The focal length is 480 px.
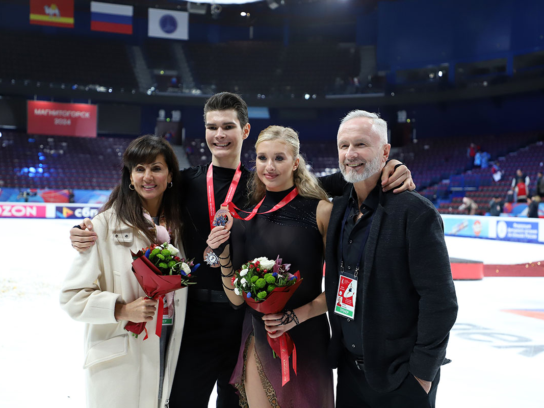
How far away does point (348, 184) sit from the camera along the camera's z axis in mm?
2298

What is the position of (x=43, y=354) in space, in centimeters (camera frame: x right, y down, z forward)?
(-199, 131, 420)

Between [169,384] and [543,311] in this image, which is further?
[543,311]

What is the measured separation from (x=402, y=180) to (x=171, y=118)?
26.7 meters

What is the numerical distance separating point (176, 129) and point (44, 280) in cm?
2103

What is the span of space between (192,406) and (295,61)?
28.3m

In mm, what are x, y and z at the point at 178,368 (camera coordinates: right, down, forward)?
(-462, 811, 2374)

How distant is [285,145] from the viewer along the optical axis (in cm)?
219

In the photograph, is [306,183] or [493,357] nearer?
[306,183]

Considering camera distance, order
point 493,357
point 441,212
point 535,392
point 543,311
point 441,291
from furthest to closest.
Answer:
point 441,212 > point 543,311 > point 493,357 > point 535,392 > point 441,291

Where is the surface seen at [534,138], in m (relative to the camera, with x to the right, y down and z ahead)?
(11.59, -2.88, 21.18)

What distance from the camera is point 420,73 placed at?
84.5 ft

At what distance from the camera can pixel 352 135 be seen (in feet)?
6.44

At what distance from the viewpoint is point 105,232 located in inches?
81.5

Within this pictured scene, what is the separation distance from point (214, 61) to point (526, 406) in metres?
27.9

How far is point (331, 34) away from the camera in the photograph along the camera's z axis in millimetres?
29475

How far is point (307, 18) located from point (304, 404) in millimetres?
30132

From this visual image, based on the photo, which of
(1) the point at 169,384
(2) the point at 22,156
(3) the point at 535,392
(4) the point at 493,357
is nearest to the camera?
(1) the point at 169,384

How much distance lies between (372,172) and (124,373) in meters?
1.33

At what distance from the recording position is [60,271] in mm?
7943

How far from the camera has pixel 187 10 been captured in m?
28.2

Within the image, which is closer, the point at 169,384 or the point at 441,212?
the point at 169,384

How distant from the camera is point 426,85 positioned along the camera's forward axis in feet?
79.3
